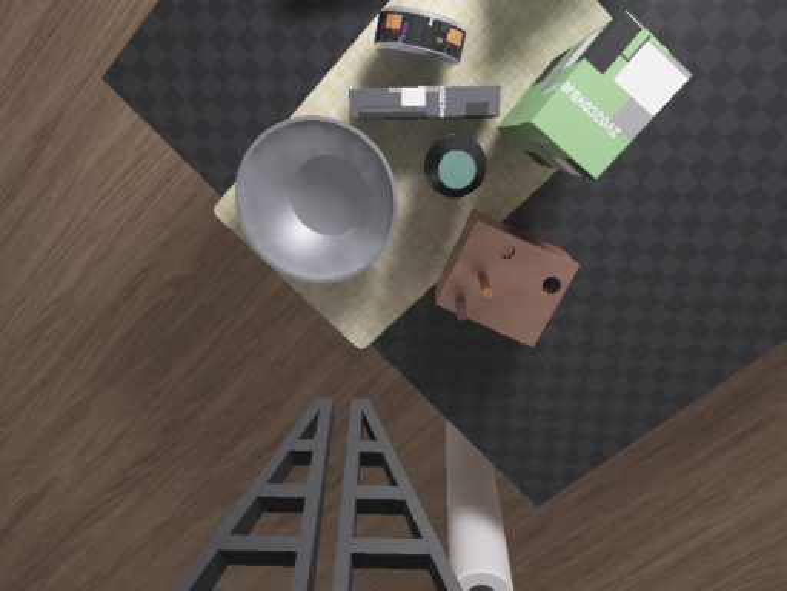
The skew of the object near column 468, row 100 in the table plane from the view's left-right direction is 1 deg.
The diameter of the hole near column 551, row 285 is 1.9 centimeters.
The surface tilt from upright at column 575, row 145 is 90 deg.
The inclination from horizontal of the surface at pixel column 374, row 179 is 53 deg.
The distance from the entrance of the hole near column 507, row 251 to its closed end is 1.0 centimeters.
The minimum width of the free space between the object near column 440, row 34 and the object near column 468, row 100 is 1.9 centimeters.
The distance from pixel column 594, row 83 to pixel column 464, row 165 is 11.6 centimeters.
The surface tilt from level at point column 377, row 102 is 0 deg.
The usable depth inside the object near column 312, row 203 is 6.4 centimeters.
